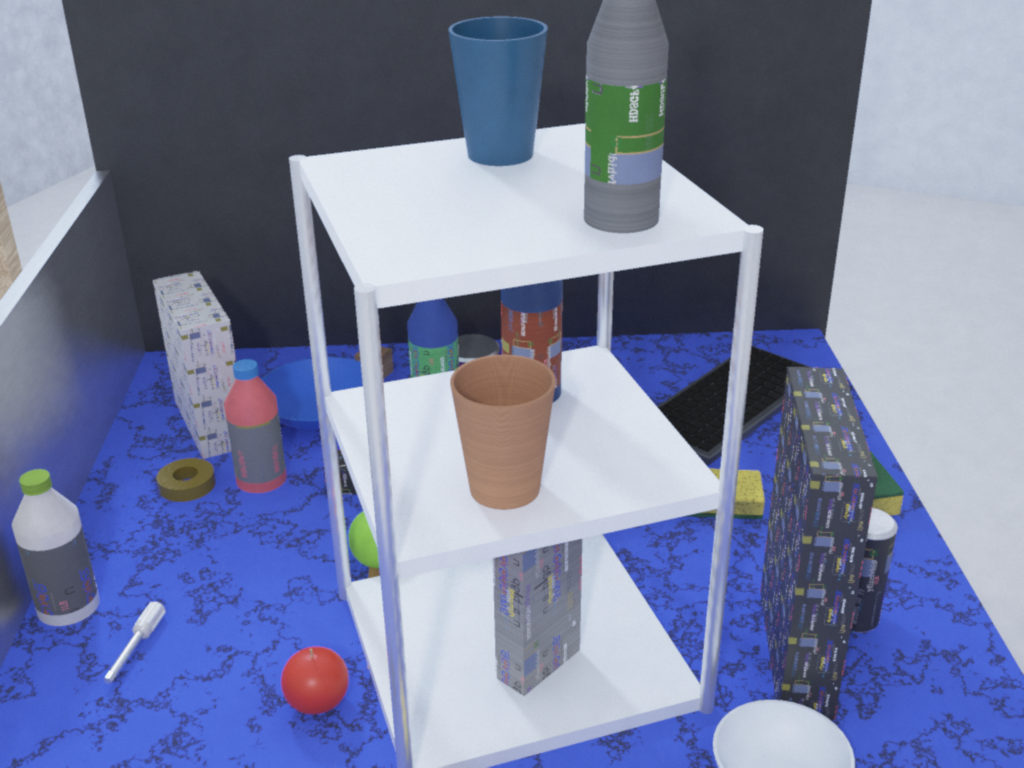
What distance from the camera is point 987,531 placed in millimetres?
2533

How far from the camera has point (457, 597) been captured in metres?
1.30

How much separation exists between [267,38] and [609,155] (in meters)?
0.88

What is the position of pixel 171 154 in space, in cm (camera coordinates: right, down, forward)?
(-48.6, -32.7, 167.3)

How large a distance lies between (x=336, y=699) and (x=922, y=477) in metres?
1.92

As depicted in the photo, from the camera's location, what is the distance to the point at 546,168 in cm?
103.5

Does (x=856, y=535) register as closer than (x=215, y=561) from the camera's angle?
Yes

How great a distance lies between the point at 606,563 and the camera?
1.34 metres

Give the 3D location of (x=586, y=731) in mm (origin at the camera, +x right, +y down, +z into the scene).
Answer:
(72, 336, 1133)

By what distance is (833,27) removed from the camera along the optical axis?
1.63 m

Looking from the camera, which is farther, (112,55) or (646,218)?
(112,55)

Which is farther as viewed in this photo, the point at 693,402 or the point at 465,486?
the point at 693,402

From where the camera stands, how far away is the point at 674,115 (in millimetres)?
1679

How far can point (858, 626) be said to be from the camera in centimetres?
125.5

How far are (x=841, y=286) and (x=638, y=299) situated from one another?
1.94m

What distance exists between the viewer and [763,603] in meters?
1.29

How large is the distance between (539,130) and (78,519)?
2.112 feet
